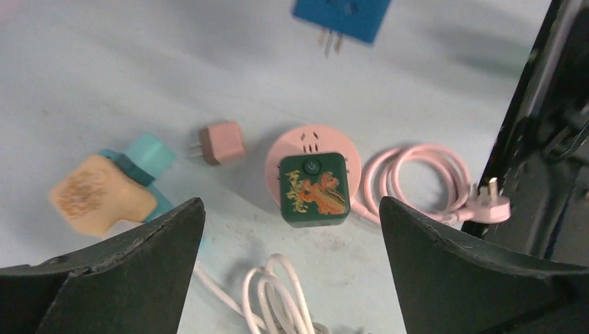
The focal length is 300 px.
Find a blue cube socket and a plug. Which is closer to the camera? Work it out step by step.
Blue cube socket: at (352, 17), depth ≈ 19.1 cm
Plug: at (221, 144), depth ≈ 33.0 cm
Depths: 19.1 < 33.0
Closer: blue cube socket
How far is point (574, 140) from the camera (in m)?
0.310
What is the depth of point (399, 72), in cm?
36.5
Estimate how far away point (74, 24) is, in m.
0.444
